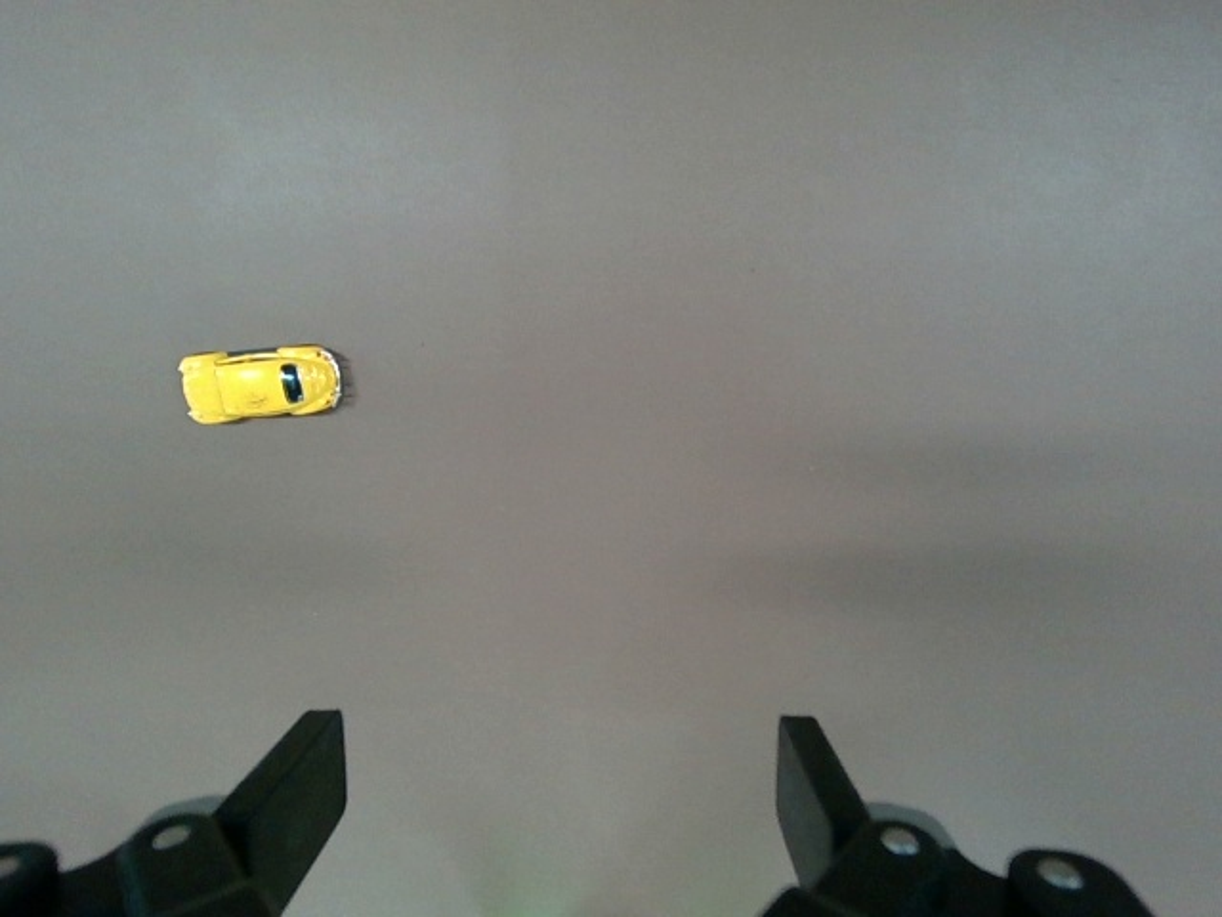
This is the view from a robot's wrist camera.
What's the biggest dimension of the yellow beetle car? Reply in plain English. 10.4 centimeters.
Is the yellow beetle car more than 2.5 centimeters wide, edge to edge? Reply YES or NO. YES.
